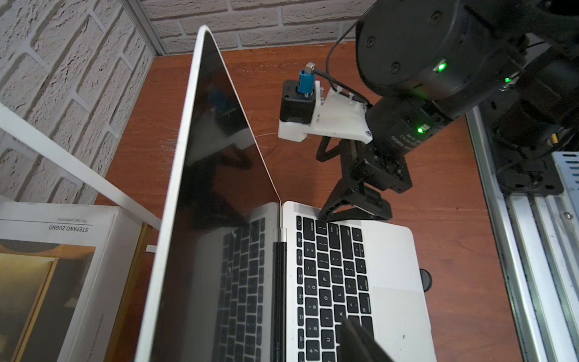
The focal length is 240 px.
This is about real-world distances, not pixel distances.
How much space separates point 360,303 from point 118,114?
60.7 cm

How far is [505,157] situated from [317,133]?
0.360 meters

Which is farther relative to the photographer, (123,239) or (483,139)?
(483,139)

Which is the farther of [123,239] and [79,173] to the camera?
[123,239]

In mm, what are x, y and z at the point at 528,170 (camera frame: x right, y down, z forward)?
(357, -14, 410)

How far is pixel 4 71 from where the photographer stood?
1.061ft

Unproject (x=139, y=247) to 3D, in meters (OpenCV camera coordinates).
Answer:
(-0.158, 0.065, 0.236)

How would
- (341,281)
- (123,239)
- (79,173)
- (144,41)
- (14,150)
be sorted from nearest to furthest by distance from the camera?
1. (79,173)
2. (123,239)
3. (341,281)
4. (14,150)
5. (144,41)

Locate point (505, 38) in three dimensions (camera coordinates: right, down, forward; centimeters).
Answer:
(12.1, -7.5, 15.5)

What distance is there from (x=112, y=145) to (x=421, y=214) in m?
0.631

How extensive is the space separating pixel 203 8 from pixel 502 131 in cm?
65.0

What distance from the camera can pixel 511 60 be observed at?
17.0 cm

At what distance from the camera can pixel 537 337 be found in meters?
0.327

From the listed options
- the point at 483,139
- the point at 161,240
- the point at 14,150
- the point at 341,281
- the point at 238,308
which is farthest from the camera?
the point at 483,139

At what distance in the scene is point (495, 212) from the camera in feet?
1.327

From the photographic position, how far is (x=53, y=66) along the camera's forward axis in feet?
1.282

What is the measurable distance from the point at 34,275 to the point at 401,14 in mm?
362

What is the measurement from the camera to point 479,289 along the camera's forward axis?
1.165 feet

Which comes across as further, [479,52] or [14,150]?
[14,150]

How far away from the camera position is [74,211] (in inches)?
8.87

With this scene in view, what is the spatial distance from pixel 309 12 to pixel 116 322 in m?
0.645

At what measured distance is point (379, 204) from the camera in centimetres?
26.4

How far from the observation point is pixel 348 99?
0.827ft
